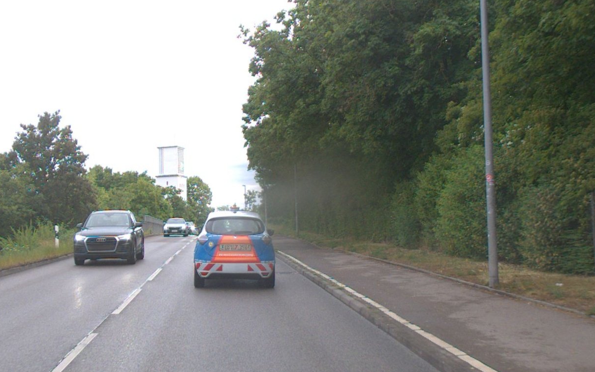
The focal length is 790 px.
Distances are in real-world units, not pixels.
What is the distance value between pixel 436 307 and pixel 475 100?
10.4m

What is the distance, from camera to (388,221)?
3117 cm

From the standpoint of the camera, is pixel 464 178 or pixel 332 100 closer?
pixel 464 178

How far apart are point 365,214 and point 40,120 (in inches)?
658

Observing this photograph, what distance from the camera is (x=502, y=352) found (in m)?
8.17

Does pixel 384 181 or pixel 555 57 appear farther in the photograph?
pixel 384 181

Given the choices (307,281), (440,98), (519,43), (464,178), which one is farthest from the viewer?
(440,98)

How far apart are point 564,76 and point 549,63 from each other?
2.91 ft

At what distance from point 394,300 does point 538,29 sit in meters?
6.75

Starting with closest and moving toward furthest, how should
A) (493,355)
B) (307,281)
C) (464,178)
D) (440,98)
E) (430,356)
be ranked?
(493,355) < (430,356) < (307,281) < (464,178) < (440,98)

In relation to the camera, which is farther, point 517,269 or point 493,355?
point 517,269

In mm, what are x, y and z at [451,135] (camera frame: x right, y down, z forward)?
(4323, -1339, 22788)

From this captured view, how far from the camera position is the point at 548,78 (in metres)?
17.7

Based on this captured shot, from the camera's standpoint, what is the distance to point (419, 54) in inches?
965

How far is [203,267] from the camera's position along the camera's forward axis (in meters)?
15.6

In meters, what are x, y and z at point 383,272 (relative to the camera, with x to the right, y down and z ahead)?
(1.95, 1.89, 18.22)

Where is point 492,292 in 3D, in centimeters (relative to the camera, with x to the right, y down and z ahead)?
(324, 169, 1348)

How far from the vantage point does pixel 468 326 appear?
9866mm

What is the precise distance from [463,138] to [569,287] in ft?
32.8

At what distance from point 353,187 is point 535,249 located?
2384 cm

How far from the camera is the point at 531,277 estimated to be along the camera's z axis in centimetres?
1412

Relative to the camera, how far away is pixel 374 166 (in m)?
38.5

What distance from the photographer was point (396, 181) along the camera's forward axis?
115 ft
